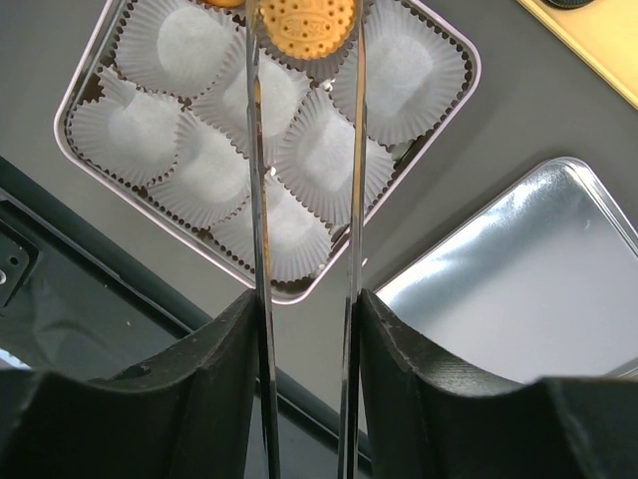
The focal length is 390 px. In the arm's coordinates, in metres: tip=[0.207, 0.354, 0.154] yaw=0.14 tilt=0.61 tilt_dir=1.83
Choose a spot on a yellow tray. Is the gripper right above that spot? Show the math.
Yellow tray: at (599, 30)
Where the gripper would land: (325, 230)
Error right in the image: about 0.162 m
Error up in the image: about 0.122 m
Image right, in the arm's axes = (cos(yaw), sin(yaw)) = (cos(0.14), sin(0.14)) = (0.990, 0.140)
Image up, in the arm's axes = (-sin(yaw), cos(yaw)) = (-0.140, 0.990)
Move = error right * image right + error up * image up = 0.162 * (0.990, 0.140) + 0.122 * (-0.140, 0.990) = (0.143, 0.143) m
Target = tip + move = (0.207, 0.354) + (0.143, 0.143) = (0.350, 0.497) m
Distance to move = sqrt(0.143^2 + 0.143^2) = 0.202 m
Lined up (within 0.02 m)? 0.202 >= 0.02, so no
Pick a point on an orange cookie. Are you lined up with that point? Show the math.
Orange cookie: at (306, 29)
Where the gripper would land: (325, 230)
Error right in the image: about -0.014 m
Error up in the image: about 0.119 m
Image right, in the arm's axes = (cos(yaw), sin(yaw)) = (cos(0.14), sin(0.14)) = (0.990, 0.140)
Image up, in the arm's axes = (-sin(yaw), cos(yaw)) = (-0.140, 0.990)
Move = error right * image right + error up * image up = -0.014 * (0.990, 0.140) + 0.119 * (-0.140, 0.990) = (-0.031, 0.116) m
Target = tip + move = (0.207, 0.354) + (-0.031, 0.116) = (0.176, 0.470) m
Distance to move = sqrt((-0.031)^2 + 0.116^2) = 0.120 m
Lined up (within 0.02 m)? 0.120 >= 0.02, so no
